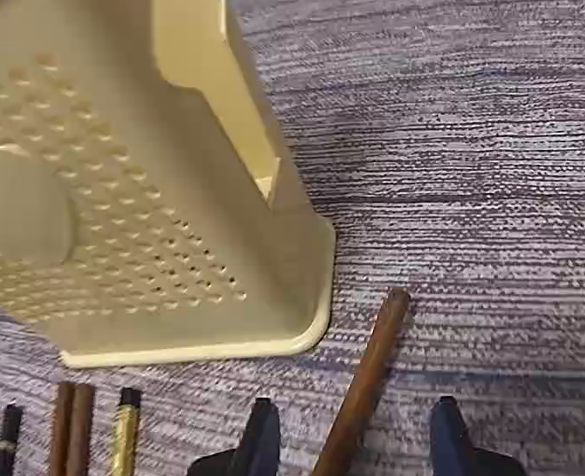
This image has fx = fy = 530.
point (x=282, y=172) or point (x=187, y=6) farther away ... point (x=282, y=172)
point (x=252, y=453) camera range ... 95 mm
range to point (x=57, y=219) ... 139 mm
